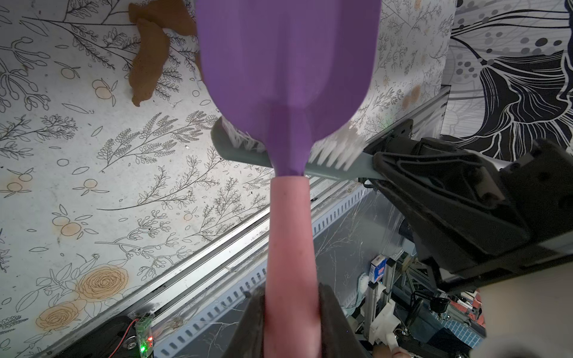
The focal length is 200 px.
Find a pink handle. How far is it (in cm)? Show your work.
Pixel: (291, 291)
Edges: (267, 266), (315, 267)
Size in pixels = sqrt((315 - 267)**2 + (267 - 266)**2) = 48 px
True size ~ 1.9 cm
Depth = focal length * true size / size in pixels = 200 * 1.9 / 48 = 7.9 cm
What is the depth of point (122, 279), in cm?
21.6
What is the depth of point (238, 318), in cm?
34.7
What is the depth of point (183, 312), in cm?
27.5
